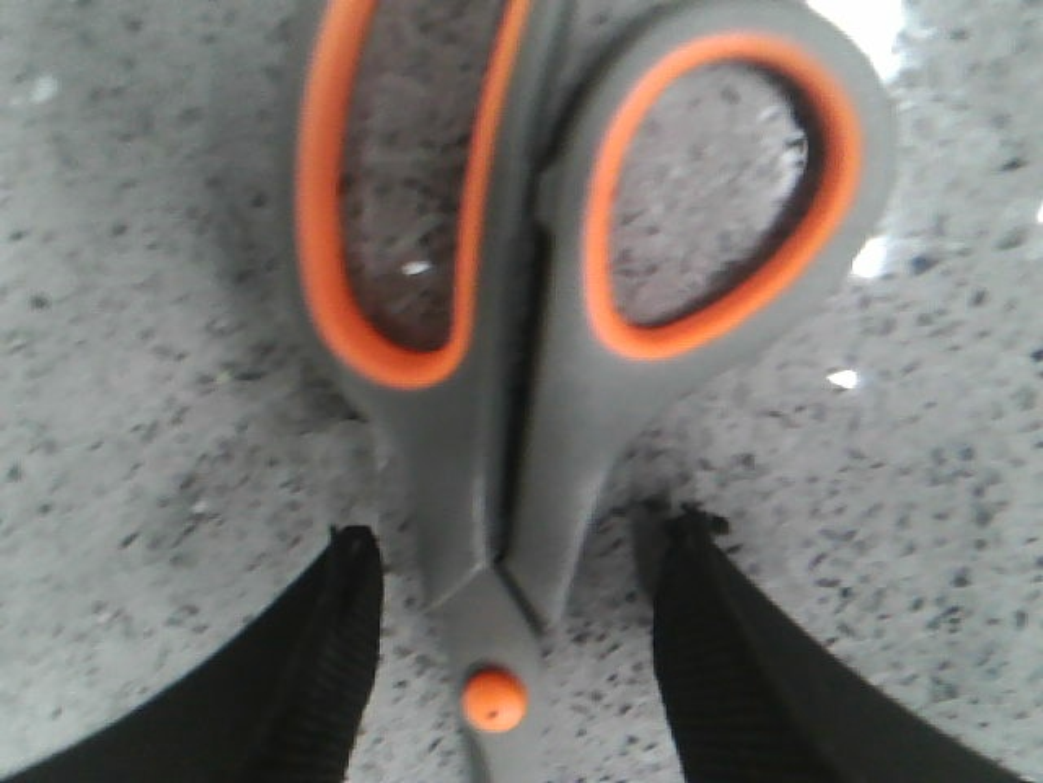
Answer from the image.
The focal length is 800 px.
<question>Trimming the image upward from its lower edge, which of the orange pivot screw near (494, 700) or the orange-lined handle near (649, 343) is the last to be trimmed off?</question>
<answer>The orange-lined handle.</answer>
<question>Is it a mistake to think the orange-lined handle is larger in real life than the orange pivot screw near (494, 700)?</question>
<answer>No.</answer>
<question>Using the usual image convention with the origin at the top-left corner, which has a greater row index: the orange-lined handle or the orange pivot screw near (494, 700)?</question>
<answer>The orange pivot screw.</answer>
